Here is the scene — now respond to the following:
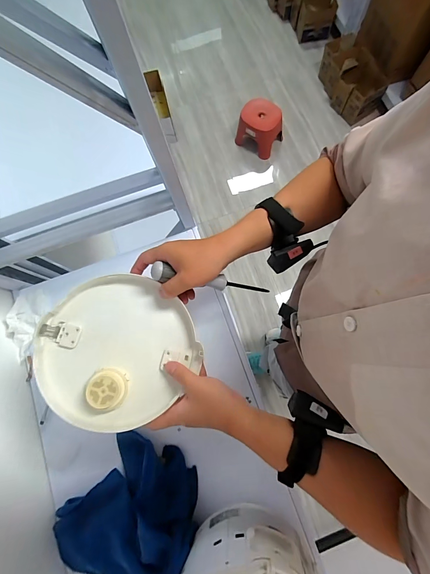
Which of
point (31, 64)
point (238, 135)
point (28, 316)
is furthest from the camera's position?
point (238, 135)

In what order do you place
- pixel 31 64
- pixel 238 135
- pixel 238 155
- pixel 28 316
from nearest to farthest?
pixel 31 64 < pixel 28 316 < pixel 238 135 < pixel 238 155

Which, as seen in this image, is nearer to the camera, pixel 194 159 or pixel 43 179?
pixel 43 179

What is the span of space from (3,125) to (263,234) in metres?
0.51

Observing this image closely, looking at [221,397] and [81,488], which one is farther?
[81,488]

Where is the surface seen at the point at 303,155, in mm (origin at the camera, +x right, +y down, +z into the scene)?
(575, -850, 1796)

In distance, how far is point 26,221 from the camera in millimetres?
545

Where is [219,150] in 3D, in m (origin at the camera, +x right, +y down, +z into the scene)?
(0.034, -0.884, 1.826)

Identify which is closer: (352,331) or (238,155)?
(352,331)

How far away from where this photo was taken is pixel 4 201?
2.142ft

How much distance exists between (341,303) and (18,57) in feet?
1.22

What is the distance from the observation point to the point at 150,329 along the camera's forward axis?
434 mm

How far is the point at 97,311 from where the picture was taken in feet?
1.40

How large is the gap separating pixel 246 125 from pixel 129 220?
133.0 cm

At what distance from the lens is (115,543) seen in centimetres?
47.5

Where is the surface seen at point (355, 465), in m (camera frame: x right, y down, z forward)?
(0.163, 0.206, 0.327)

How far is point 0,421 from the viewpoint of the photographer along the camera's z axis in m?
0.52

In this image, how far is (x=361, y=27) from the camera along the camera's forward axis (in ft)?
5.00

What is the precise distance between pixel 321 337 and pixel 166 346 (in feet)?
0.72

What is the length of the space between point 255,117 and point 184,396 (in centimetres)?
161.8

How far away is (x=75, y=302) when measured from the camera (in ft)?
1.39

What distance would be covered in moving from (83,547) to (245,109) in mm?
1816

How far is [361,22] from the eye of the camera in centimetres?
153.0
